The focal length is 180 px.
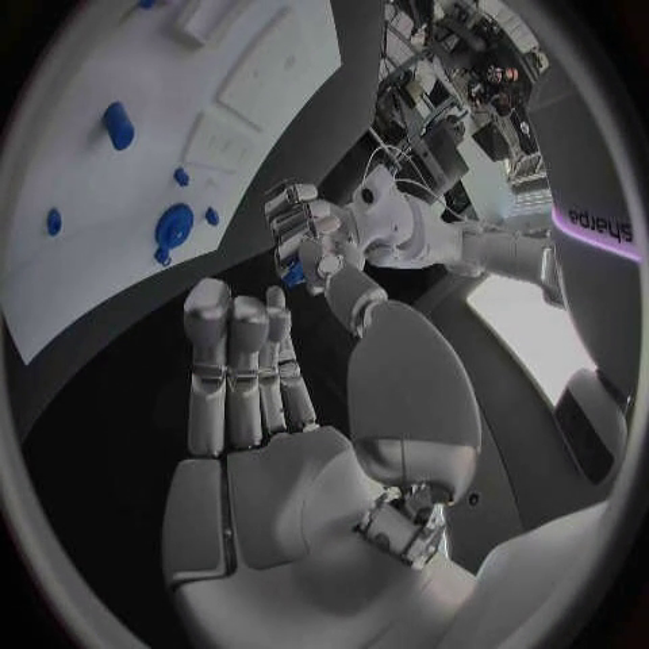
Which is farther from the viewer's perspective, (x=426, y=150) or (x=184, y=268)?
(x=426, y=150)

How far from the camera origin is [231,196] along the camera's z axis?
10.90 inches

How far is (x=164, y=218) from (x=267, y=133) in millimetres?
182

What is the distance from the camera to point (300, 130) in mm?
278

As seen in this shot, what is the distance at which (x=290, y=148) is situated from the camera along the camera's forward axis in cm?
30.4

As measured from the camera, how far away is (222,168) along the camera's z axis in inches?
7.92

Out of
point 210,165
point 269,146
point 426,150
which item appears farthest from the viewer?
point 426,150

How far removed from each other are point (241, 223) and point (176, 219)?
22.1 cm

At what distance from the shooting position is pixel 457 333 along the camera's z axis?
6.234ft

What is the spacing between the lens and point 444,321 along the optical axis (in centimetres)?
216.8

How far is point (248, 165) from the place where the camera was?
0.248 meters

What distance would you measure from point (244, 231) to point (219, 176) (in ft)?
0.741

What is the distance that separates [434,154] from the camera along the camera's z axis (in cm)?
81.6

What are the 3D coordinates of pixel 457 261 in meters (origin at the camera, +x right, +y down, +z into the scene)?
(0.288, -0.105, 0.305)

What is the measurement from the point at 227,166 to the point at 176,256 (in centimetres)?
14.9

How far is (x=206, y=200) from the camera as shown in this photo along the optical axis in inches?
8.76

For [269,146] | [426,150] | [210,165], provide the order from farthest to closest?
[426,150] > [269,146] > [210,165]

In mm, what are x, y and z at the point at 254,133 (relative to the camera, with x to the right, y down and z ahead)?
(-93, -221, 196)

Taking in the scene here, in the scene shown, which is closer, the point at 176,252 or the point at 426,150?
the point at 176,252

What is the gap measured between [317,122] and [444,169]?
41.83 inches

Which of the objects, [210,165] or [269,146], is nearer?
[210,165]

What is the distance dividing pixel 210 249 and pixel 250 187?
13.7 cm

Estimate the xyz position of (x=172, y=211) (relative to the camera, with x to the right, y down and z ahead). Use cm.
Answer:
(-18.9, -11.7, 17.1)
